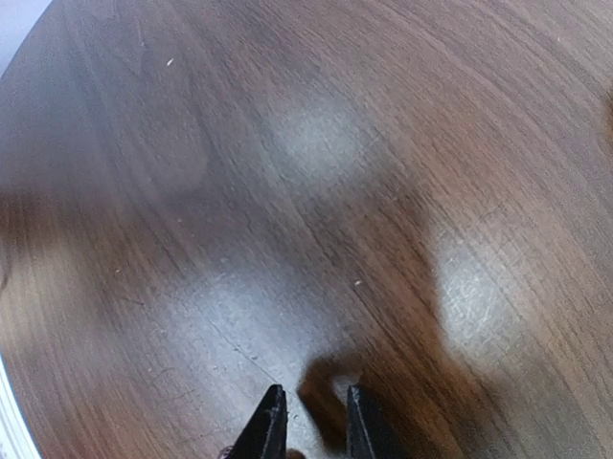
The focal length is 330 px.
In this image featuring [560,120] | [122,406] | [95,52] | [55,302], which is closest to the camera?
[560,120]

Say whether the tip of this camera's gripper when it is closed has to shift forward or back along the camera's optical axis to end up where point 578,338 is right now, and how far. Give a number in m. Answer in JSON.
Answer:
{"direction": "back", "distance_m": 0.017}

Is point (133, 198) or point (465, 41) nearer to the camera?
point (465, 41)

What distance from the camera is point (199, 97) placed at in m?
0.132

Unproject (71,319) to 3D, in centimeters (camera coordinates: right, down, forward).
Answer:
(-13.6, 5.2, 14.4)

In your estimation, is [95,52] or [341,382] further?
[95,52]

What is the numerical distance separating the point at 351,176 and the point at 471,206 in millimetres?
40

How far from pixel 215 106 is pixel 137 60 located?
0.265 ft

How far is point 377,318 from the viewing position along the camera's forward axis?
0.097 m

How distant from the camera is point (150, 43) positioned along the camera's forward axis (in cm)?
15.3

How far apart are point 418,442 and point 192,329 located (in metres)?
0.092

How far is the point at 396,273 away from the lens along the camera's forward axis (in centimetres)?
9.7

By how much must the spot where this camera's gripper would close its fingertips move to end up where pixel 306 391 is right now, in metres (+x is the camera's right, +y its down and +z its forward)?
(-0.003, 0.001, 0.008)

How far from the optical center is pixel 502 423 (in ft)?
0.258

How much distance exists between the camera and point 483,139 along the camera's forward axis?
0.306ft

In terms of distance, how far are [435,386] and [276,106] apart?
11.3cm

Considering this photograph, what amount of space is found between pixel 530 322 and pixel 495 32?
10.5 centimetres

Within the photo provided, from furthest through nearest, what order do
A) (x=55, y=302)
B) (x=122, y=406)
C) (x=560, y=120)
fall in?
(x=55, y=302) > (x=122, y=406) > (x=560, y=120)

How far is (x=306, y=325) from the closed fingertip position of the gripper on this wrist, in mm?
25

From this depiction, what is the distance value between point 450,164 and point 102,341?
172mm

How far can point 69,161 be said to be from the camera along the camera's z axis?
0.163 metres

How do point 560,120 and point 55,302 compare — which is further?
point 55,302

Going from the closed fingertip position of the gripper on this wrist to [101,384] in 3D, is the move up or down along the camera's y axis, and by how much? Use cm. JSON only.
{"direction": "down", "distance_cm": 2.8}

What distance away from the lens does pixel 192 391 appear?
114mm

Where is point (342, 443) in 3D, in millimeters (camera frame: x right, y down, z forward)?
(11, 73, 94)

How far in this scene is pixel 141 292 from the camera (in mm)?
128

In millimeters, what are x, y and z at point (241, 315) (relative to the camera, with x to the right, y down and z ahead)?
(-25, 31, 111)
